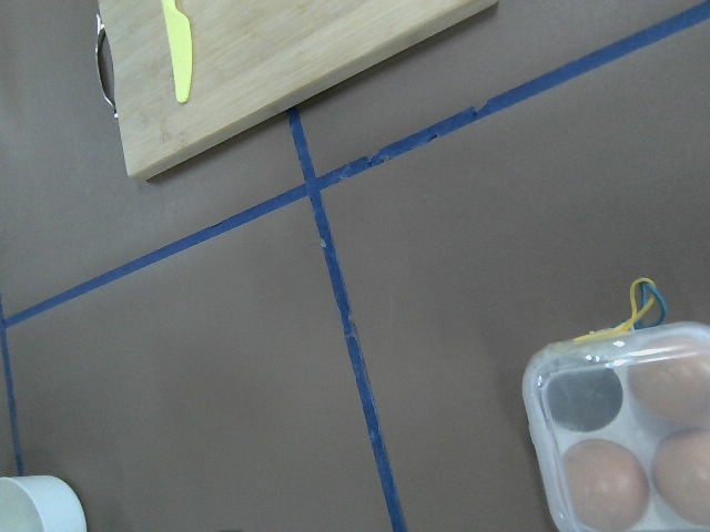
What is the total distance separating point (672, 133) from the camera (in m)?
0.297

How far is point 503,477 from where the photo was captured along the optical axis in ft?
1.072

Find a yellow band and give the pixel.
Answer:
(636, 311)

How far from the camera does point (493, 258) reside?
336 millimetres

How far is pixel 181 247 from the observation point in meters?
0.450

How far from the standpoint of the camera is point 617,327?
0.302m

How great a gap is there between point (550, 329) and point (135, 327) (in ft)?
1.166

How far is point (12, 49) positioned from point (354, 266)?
0.494 metres

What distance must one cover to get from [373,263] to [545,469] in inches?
6.74

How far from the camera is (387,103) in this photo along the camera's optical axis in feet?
1.223

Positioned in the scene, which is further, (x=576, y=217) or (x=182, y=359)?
(x=182, y=359)

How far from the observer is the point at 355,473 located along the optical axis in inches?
14.54

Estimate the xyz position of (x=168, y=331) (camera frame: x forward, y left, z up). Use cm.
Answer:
(45.1, 16.6, -6.0)

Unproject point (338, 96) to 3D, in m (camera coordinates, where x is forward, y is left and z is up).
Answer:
(0.390, 0.013, 0.127)

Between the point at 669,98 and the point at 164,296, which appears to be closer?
the point at 669,98

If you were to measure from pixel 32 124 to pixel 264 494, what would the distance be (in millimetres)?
455

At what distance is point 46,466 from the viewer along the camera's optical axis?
514 millimetres

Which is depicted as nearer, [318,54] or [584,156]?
[584,156]
